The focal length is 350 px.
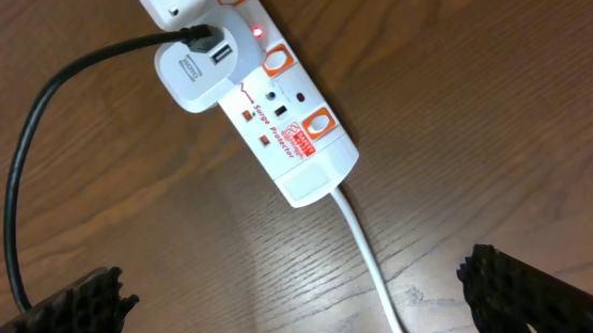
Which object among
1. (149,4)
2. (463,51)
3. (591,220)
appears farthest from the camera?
(591,220)

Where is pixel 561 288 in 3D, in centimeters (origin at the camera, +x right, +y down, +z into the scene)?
(5.3, 2.5, 7.2)

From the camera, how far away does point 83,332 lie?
8.0cm

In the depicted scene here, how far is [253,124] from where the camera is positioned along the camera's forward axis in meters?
0.252

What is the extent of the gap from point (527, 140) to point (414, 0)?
13.4 cm

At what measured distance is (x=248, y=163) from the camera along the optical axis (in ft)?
0.935

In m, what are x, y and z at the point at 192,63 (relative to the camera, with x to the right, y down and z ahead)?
(-0.065, -0.064, 0.212)

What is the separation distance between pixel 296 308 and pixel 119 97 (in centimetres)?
24.0

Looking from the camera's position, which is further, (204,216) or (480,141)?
(204,216)

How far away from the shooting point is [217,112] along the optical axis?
277 mm

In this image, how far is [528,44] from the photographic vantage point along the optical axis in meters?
0.250

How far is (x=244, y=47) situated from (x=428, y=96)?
144 millimetres

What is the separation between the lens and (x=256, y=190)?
290mm

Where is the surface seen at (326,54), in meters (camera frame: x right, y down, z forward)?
(0.022, -0.084, 0.261)

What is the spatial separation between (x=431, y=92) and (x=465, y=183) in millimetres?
76

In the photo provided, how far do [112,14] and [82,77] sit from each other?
0.059m

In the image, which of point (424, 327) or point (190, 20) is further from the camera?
point (424, 327)

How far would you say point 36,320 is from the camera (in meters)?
0.065

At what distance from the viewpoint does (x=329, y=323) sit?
0.316 meters

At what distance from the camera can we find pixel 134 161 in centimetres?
29.3

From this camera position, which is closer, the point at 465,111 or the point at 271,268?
the point at 465,111

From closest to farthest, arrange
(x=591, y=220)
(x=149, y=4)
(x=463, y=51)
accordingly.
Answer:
(x=149, y=4) < (x=463, y=51) < (x=591, y=220)

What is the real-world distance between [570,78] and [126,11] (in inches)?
13.12
